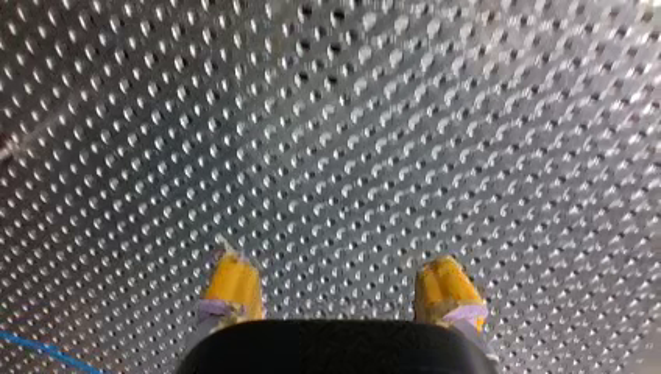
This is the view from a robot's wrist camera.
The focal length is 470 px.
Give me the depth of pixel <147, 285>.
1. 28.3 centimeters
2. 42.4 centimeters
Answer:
2
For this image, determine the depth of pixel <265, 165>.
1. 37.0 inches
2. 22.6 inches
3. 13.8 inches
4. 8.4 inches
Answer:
3
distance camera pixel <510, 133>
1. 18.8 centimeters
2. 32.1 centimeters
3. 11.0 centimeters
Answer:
2
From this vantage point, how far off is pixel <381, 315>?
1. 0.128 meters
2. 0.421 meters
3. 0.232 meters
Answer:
2
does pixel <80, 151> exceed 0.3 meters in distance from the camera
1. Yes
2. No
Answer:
1
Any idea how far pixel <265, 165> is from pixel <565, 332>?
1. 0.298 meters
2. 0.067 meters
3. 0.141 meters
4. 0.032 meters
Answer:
1
